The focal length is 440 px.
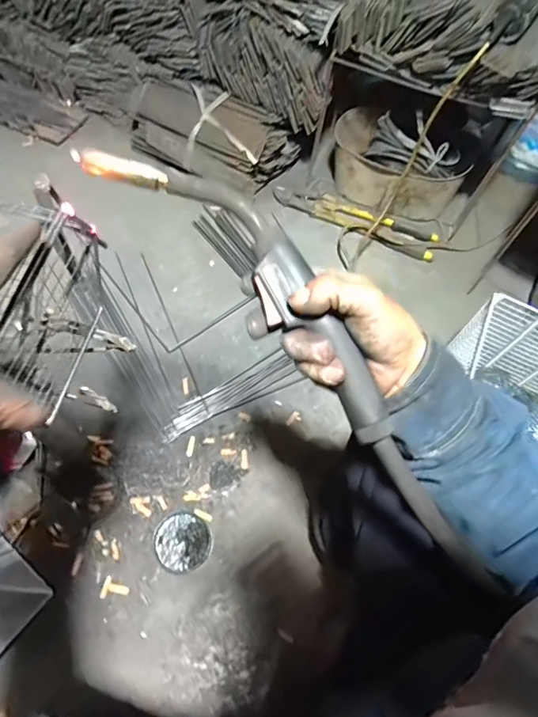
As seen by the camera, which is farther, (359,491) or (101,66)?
(101,66)

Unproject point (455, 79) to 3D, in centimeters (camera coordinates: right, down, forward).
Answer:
(31.9, -47.7, 75.9)

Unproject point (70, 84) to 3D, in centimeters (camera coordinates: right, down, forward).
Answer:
(-51.5, -70.9, 114.7)

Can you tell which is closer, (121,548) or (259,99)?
(121,548)

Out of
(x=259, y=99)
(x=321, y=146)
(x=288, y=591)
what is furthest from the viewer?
(x=321, y=146)

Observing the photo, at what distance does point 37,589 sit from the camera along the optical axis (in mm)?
664

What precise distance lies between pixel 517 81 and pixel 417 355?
2.310 ft

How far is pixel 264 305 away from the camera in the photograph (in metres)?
0.30

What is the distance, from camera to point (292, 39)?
2.944 ft

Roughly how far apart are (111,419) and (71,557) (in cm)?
24.4

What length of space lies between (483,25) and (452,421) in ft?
2.52

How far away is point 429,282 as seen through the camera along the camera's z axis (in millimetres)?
1085

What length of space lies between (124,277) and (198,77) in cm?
49.0

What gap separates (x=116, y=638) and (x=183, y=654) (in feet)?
0.36

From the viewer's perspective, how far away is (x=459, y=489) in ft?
1.05

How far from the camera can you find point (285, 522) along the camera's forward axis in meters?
0.81

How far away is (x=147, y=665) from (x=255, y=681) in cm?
17.3

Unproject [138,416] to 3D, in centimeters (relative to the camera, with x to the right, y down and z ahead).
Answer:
(-25.6, 11.4, 87.1)

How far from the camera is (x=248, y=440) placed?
34.09 inches

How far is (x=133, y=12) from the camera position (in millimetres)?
959

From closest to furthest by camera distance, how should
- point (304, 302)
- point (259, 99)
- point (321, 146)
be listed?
point (304, 302), point (259, 99), point (321, 146)

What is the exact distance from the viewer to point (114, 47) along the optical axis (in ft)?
3.39

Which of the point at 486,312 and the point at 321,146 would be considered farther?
the point at 321,146
